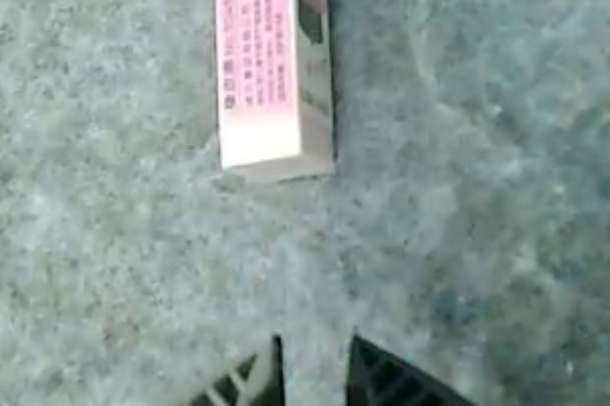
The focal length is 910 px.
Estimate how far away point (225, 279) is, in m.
0.16
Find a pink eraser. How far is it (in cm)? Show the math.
Pixel: (271, 9)
Edges: (215, 11), (328, 7)
Span in the image = √((328 − 215)² + (11 − 7)²) = 113 px
Physical span ≈ 2.0 cm
Depth = focal length × physical span ÷ span in the image = 910 × 2.0 ÷ 113 = 16.1 cm
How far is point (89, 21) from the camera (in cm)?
18.1
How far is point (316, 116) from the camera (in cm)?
15.2
